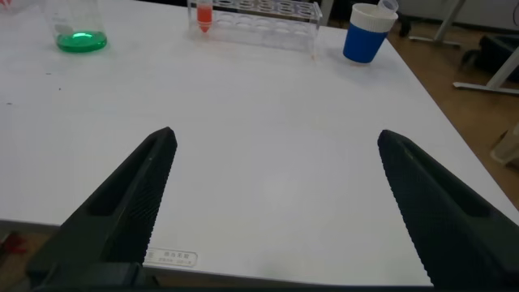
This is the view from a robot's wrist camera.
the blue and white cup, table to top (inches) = 3.6
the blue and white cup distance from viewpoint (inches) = 17.6
